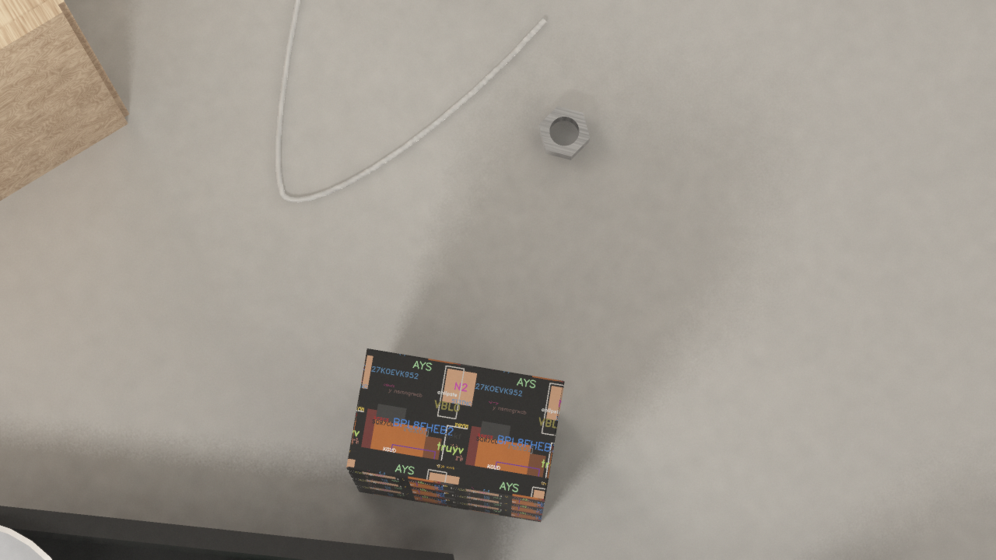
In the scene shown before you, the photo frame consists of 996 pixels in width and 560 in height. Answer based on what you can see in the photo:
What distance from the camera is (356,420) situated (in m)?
1.872

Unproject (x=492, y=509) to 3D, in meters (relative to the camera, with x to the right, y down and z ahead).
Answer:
(-0.003, 0.125, 2.000)

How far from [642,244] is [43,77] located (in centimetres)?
38.1

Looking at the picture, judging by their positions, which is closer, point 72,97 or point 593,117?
point 72,97

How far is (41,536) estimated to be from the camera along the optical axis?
202.4cm

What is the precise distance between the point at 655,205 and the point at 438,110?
0.134 m

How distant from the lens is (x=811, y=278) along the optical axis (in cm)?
206.0

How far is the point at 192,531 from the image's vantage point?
196.7 cm

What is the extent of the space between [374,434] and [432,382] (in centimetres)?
4.0

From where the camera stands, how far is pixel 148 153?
2.069 metres

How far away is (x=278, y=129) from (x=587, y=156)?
0.175 meters

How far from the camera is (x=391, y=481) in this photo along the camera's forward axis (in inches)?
75.29

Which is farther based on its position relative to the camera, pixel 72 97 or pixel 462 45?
pixel 462 45

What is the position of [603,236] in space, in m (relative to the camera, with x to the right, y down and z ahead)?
(0.059, -0.025, 2.063)

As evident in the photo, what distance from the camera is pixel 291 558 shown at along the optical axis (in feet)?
6.448

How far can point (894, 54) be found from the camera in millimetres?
2076
